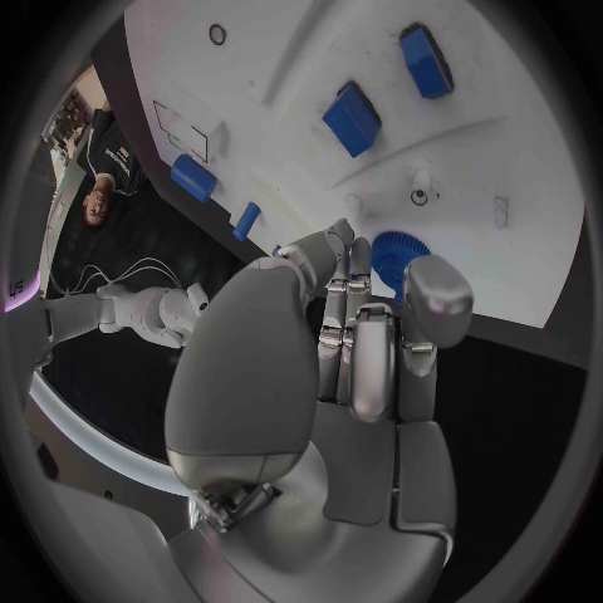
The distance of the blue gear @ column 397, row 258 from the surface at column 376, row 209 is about 36 millimetres.
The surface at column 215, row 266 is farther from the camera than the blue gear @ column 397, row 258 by 634 millimetres.
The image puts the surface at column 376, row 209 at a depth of 114 millimetres.
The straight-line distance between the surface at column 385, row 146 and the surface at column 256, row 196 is 138 millimetres.
